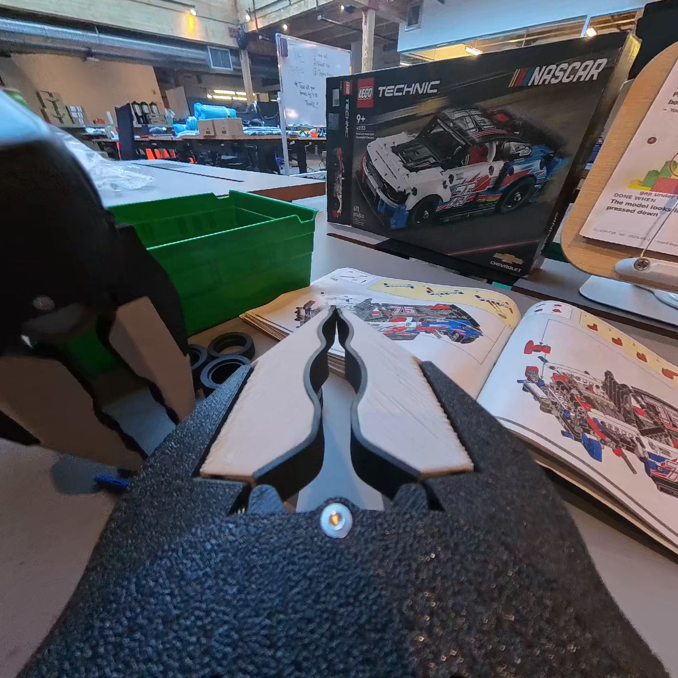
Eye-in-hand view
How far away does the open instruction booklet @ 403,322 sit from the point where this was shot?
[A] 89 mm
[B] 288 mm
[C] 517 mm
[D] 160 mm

B

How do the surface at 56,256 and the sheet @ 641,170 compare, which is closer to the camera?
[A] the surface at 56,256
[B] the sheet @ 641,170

A

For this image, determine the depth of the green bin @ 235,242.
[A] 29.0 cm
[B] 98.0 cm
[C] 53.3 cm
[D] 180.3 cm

A

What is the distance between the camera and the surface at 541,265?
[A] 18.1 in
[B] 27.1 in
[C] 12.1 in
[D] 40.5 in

A

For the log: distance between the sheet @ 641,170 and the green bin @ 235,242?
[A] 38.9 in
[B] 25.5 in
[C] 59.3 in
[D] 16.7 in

D

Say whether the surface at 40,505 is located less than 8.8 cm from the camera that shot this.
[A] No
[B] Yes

A

